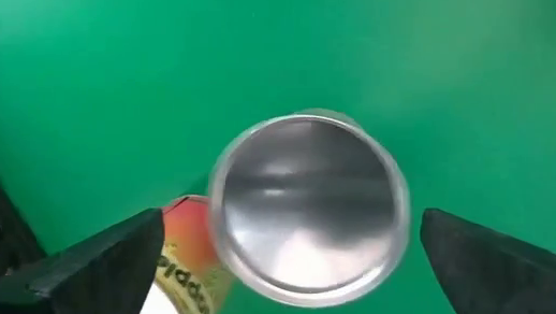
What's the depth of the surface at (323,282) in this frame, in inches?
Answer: About 4.9 inches.
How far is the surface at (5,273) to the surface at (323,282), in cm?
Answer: About 22.7 centimetres.
